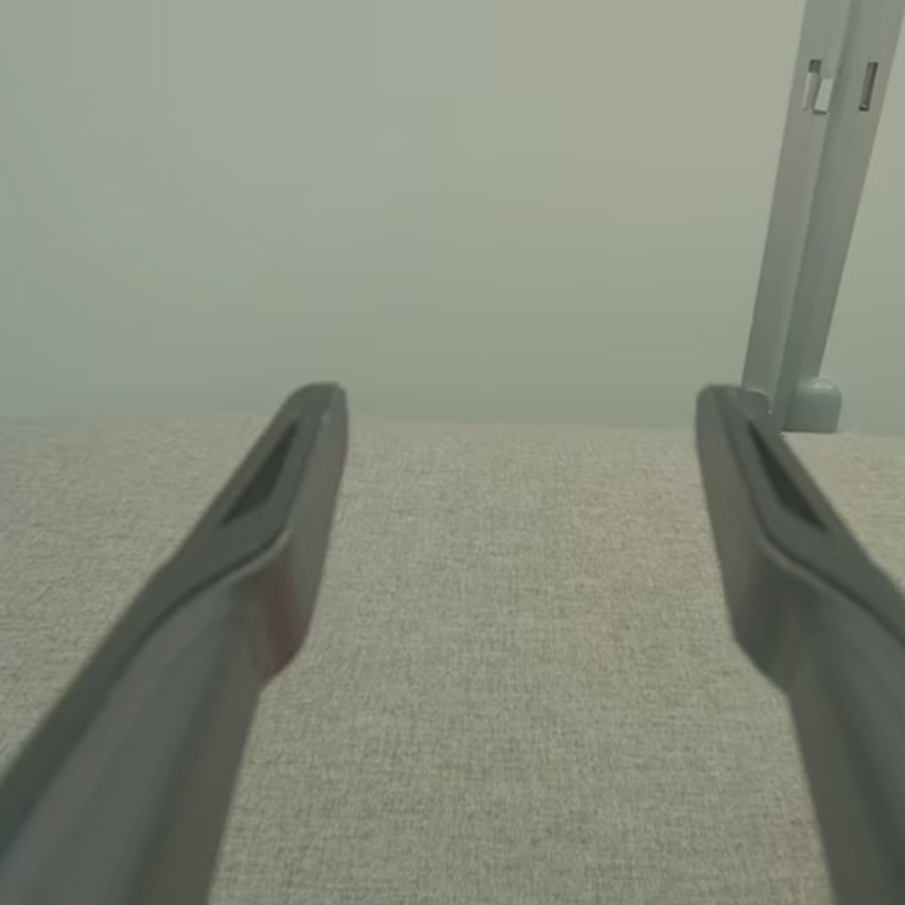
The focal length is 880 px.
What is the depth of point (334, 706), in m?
0.254
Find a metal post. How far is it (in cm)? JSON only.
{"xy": [776, 364], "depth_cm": 72.5}
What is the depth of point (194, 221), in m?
0.667
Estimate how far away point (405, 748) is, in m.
0.242
